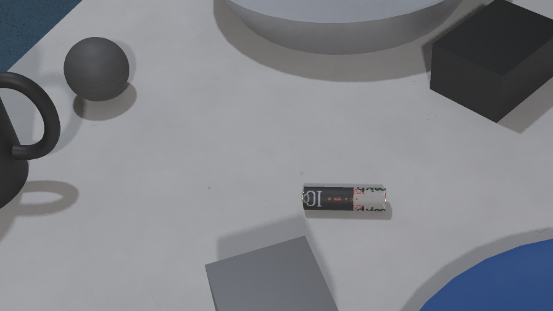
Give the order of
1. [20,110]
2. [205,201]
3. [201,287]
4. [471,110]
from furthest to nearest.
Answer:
1. [20,110]
2. [471,110]
3. [205,201]
4. [201,287]

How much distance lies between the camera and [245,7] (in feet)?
1.872

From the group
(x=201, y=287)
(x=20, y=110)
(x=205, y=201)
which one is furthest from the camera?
(x=20, y=110)

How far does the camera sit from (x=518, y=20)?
53.7 centimetres

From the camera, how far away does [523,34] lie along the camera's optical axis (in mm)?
525

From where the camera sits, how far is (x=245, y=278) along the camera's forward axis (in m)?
0.377

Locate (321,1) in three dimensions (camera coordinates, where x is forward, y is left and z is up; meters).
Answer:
(0.642, -0.037, 0.128)

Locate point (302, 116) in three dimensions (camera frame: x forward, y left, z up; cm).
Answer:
(54.4, -1.8, 2.8)

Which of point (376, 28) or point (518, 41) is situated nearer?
point (518, 41)

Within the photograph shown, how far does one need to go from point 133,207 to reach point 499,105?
0.815ft

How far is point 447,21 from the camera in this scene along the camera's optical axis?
2.009ft

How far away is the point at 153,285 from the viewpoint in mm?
446

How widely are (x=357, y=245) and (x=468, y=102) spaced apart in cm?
14.4

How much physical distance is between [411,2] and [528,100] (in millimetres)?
144

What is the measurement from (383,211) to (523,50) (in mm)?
149

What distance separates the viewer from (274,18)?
0.561 meters

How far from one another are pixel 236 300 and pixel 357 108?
0.217m

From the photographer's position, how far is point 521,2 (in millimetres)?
623

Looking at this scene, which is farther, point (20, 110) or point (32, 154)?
point (20, 110)

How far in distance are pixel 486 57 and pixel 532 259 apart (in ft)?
0.510

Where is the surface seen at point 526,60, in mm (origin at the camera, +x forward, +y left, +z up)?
(507, -164, 62)

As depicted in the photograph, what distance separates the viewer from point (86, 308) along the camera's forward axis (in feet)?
1.439

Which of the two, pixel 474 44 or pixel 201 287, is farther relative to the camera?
pixel 474 44
